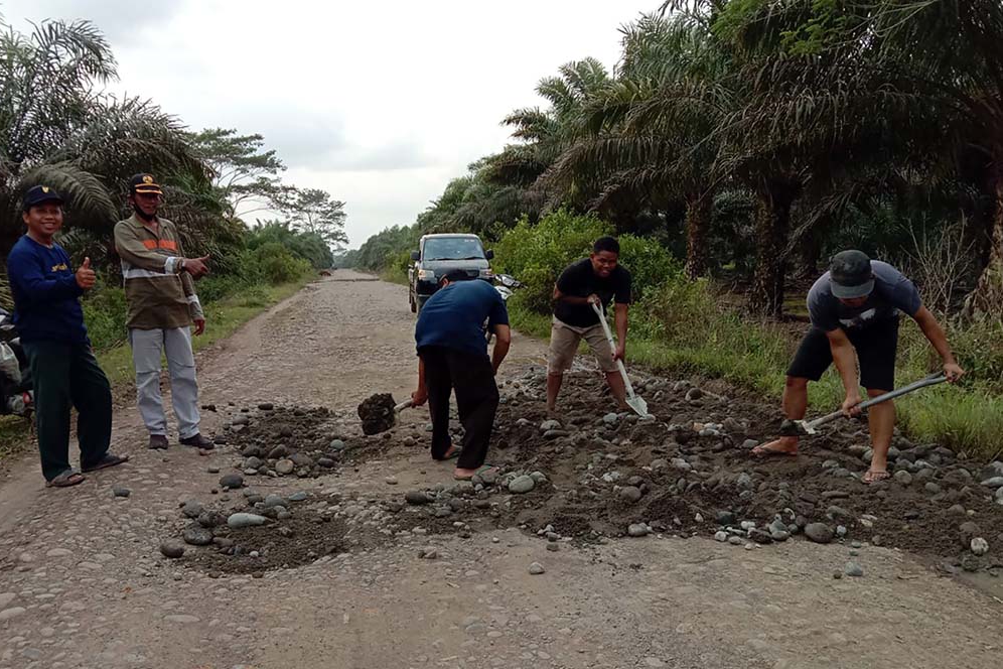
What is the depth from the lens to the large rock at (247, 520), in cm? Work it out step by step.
Edges: (226, 523), (267, 518)
Real size across the line of sight: about 21.8 cm
Apparent size = sqrt((267 - 226)^2 + (523 - 518)^2) = 41 px
Focal length: about 790 px
Distance = focal length * real size / apparent size = 790 * 21.8 / 41 = 420.0 cm
